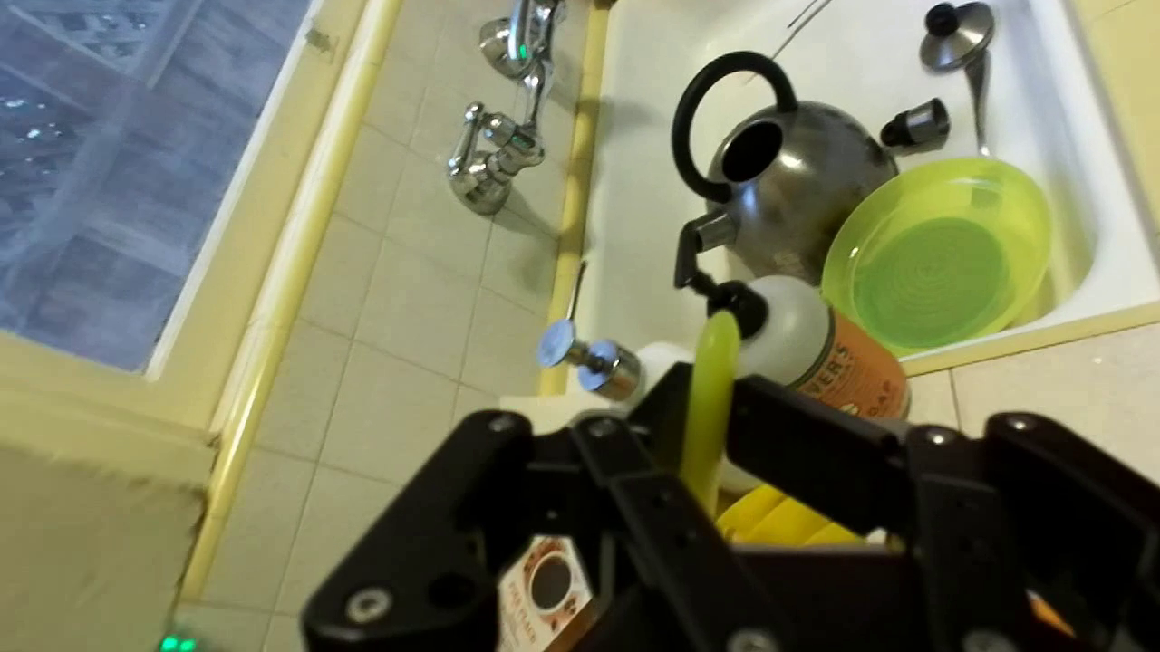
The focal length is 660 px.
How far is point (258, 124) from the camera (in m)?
0.61
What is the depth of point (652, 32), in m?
0.94
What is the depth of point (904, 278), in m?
0.58
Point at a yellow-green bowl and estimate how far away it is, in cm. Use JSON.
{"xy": [936, 261], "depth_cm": 56.3}
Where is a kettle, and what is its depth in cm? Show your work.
Position in the image: (799, 166)
Edges: (707, 249), (812, 101)
Size in the image = √((812 − 707)² + (249 − 101)²) = 181 px
Real size ≈ 18.4 cm
Distance from the camera = focal length × real size ÷ size in the image = 660 × 18.4 ÷ 181 = 67.1 cm
